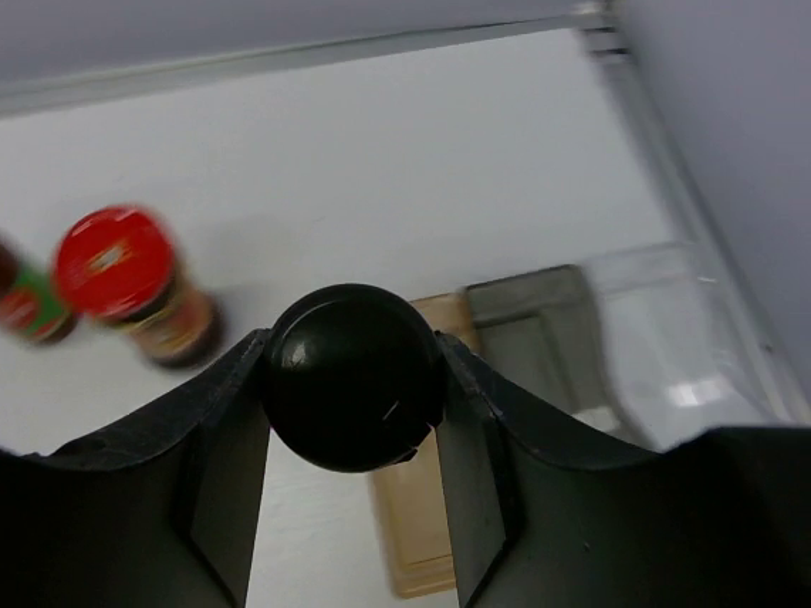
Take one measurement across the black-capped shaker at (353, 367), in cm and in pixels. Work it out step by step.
Real size ≈ 4.2 cm
Opposite edges: (353, 284), (353, 472)
Size in the image = 472 - 284 = 188 px
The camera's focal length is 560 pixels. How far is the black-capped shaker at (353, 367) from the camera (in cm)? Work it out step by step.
Distance = focal length × real size / size in the image = 560 × 4.2 / 188 = 12.5 cm
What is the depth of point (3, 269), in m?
0.343
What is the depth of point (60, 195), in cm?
47.5
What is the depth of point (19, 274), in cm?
35.6
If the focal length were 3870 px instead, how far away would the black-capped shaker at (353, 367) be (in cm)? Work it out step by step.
Distance = focal length × real size / size in the image = 3870 × 4.2 / 188 = 86.5 cm
